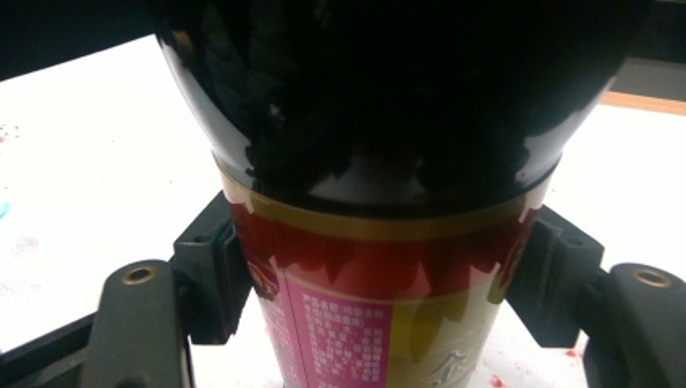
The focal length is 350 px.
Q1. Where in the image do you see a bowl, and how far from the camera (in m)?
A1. I can't spot any bowl.

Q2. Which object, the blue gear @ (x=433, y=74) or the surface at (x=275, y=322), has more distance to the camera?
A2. This image doesn't seem to have a blue gear in it.

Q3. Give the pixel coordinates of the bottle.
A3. (x=379, y=104)

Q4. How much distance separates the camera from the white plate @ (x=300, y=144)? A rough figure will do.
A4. I can't spot any white plate.

